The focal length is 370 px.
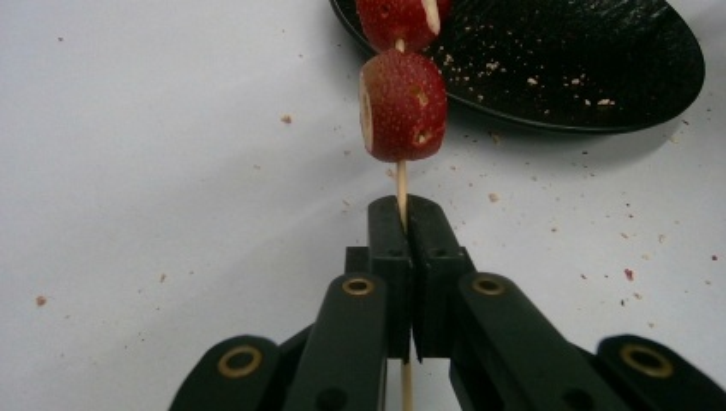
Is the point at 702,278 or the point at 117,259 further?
the point at 702,278

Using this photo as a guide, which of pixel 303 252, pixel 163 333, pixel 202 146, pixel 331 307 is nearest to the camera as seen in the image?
pixel 331 307

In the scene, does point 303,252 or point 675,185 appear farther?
point 675,185

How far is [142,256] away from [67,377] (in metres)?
0.039

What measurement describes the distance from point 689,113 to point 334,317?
24.6cm

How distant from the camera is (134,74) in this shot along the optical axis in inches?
6.82

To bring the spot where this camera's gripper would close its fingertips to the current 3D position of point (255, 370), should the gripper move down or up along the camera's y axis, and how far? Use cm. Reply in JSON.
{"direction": "down", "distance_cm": 1.7}

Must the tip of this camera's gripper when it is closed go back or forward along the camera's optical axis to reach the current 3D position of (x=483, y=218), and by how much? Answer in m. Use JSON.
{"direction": "forward", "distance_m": 0.037}

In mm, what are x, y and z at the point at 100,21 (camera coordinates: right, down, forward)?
(-137, -96, 192)

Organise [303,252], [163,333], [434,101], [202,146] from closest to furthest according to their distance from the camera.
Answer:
[434,101]
[163,333]
[303,252]
[202,146]

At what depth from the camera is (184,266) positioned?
125 millimetres

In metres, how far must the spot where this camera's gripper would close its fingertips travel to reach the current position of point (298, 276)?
0.039

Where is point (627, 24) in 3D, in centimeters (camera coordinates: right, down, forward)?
(16.1, -11.0, 22.4)

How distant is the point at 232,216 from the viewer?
0.452 ft

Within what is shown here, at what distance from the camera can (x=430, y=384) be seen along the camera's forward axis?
10.9 centimetres

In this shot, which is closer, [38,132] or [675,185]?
[38,132]

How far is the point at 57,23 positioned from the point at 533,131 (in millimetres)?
246

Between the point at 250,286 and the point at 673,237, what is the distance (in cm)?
17.3

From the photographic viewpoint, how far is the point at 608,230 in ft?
0.507

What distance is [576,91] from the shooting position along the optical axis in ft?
0.606

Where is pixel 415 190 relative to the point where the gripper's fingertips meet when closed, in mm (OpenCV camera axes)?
(12, -14, 41)

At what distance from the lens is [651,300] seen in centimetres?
13.8

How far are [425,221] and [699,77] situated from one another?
196mm

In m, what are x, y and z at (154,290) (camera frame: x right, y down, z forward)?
(-0.068, 0.027, 0.120)

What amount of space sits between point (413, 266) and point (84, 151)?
14.2 cm

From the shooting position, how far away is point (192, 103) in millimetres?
167

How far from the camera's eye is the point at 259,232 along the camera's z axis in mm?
136
